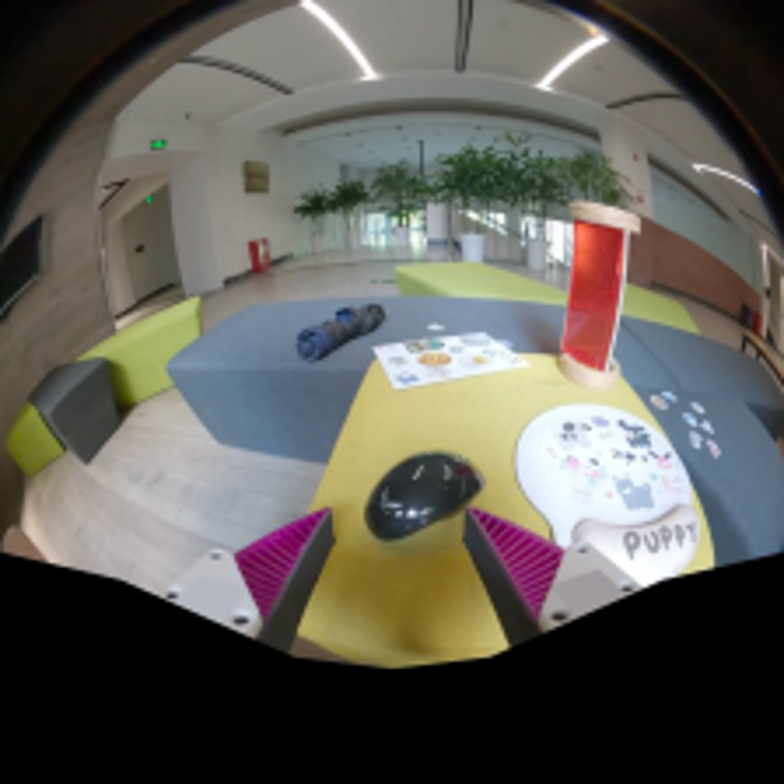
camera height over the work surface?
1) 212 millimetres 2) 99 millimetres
1

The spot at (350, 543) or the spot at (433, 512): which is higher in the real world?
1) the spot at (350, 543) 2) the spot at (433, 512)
2

